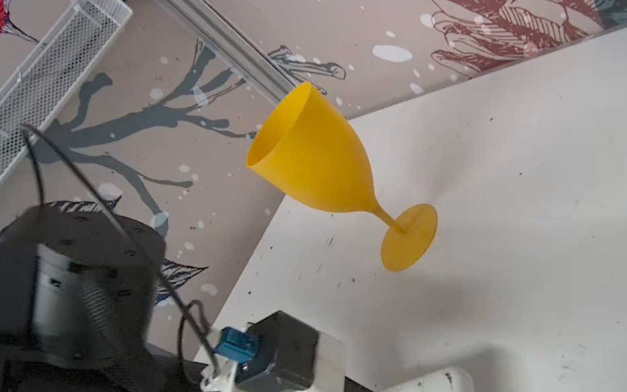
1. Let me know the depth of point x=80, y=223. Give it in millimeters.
Depth: 269 mm.
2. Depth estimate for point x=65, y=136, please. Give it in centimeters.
Approximately 73.7 cm.
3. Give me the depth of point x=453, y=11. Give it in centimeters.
About 52.1 cm from the camera.
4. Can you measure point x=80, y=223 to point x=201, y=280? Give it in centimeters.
About 55.0 cm, straight-line.
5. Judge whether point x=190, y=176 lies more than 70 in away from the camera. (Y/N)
N
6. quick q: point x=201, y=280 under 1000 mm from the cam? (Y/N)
Y
